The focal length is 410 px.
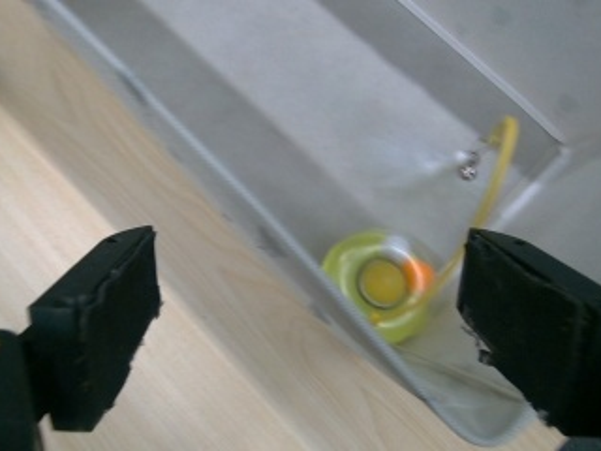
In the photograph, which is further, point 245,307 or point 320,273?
point 245,307

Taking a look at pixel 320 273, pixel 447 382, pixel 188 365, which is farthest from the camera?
pixel 188 365

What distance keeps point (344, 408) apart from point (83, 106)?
0.37 metres

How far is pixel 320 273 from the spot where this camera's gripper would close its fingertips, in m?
0.05

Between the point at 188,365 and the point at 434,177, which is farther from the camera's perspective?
the point at 434,177

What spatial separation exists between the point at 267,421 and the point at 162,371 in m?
0.10

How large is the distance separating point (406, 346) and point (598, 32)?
0.26 metres

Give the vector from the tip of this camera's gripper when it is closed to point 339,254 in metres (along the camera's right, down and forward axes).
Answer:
(0.028, 0.016, 0.206)

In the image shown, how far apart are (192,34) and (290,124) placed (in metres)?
0.14

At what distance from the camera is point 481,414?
17.4 centimetres

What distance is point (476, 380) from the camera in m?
0.21

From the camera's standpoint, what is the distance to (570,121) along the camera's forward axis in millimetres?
367

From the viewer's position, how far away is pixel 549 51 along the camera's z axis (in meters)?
0.34

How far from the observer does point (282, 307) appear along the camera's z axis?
0.36 metres

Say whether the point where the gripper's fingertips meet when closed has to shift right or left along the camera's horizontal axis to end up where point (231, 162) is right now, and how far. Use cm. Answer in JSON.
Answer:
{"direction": "left", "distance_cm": 6.4}

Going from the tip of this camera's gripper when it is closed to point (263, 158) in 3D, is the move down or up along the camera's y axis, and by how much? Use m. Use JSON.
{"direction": "up", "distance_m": 0.068}

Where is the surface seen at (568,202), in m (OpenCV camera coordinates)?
(0.187, -0.017, 0.299)

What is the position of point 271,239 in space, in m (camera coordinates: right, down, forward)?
(-0.013, 0.006, 0.182)

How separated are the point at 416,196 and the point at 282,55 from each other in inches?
7.25

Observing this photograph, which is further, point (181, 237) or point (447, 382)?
point (181, 237)

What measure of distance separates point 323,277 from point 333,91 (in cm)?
27.0

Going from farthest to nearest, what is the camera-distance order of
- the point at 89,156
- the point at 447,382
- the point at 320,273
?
the point at 89,156 > the point at 447,382 > the point at 320,273

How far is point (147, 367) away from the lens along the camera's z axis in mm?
344

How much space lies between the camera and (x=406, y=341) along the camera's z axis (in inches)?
12.34

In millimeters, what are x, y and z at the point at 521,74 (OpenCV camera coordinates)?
(194, -134, 373)

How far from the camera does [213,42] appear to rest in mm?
393

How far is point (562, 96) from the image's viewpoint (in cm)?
35.7
